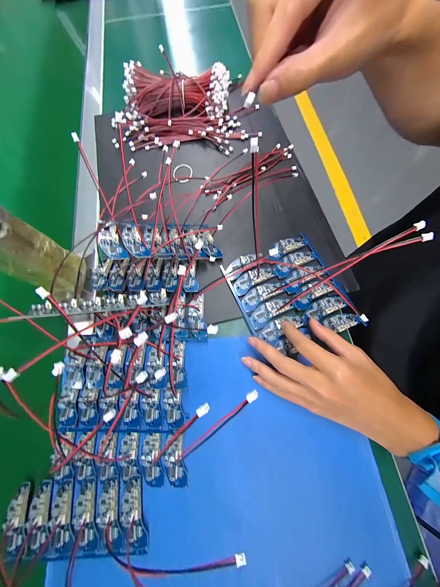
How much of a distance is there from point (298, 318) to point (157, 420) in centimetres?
21.5

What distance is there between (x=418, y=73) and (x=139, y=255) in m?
0.330

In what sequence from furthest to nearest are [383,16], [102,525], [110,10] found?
[110,10]
[102,525]
[383,16]

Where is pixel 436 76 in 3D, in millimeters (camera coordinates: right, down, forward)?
(208, -206, 204)

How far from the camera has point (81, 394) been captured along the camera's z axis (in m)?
0.240

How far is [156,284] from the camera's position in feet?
0.923

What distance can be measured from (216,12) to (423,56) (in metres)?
0.695

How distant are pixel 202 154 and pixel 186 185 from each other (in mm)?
77

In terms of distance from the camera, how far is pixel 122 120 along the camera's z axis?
403mm

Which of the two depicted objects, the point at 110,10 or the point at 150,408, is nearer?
the point at 150,408

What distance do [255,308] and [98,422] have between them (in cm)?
23.8

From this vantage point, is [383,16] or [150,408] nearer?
[383,16]

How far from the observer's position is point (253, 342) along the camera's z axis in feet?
0.789

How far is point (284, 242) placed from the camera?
31.0 centimetres

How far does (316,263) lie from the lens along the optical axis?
294 millimetres

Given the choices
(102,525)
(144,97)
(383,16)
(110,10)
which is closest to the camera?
(383,16)

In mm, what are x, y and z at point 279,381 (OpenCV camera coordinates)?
(67, 99, 219)

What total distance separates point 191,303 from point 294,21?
0.809 feet

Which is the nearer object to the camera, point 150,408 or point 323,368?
point 323,368

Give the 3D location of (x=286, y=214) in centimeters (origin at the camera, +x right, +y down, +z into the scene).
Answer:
(11.0, -12.7, 33.4)

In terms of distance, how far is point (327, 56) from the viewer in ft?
0.471

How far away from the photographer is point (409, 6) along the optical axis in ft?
0.506

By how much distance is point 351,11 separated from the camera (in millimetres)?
134
